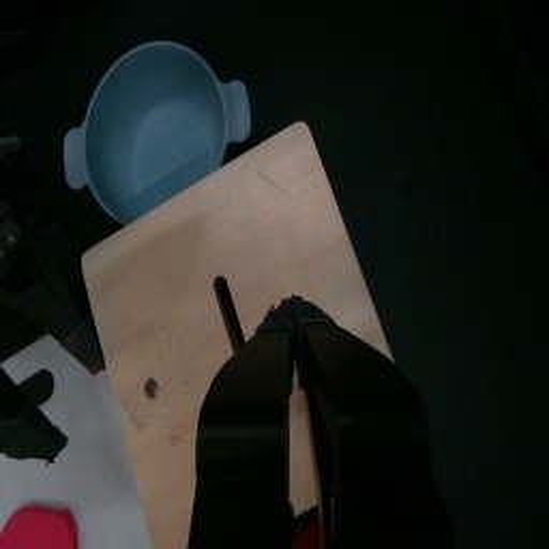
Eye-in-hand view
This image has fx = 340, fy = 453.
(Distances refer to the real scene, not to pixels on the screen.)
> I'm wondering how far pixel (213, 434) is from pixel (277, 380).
2.0 cm
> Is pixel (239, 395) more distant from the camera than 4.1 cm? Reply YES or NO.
YES
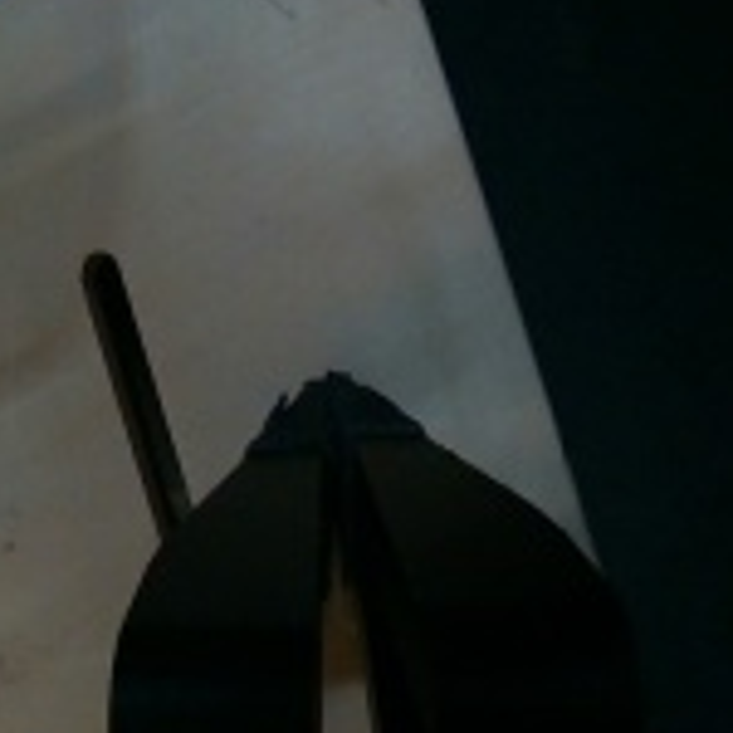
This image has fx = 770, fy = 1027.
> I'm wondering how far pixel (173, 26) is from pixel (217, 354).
4.8 cm
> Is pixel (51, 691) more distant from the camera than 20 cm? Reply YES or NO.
NO
